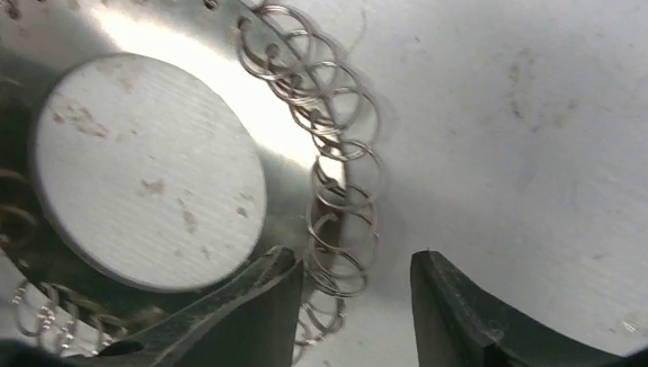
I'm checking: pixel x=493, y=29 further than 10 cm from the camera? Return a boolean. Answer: True
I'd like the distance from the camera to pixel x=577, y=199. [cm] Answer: Roughly 14.8 cm
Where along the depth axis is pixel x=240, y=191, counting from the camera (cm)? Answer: Roughly 17.1 cm
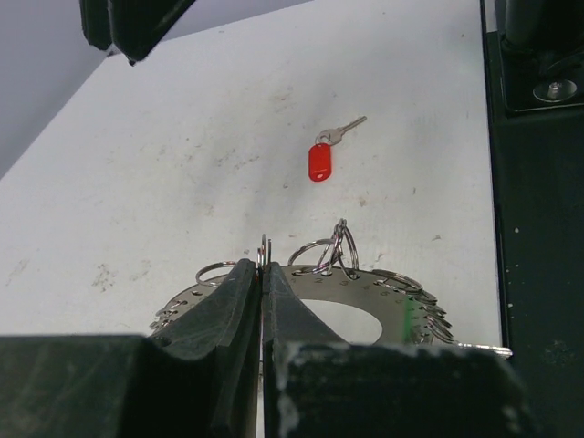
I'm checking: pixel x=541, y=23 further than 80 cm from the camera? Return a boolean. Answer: False
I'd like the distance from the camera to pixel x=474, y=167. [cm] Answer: Roughly 32.5 cm
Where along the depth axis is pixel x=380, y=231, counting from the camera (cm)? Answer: Roughly 31.5 cm
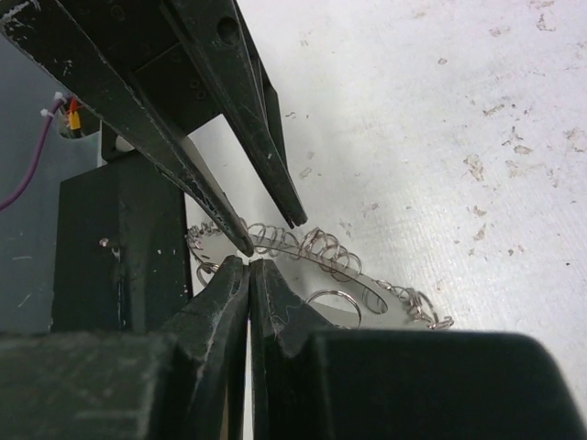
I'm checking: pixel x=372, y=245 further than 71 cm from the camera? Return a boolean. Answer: False
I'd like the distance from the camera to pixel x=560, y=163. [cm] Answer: Roughly 28.0 cm
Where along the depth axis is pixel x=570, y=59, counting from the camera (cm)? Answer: Roughly 30.9 cm
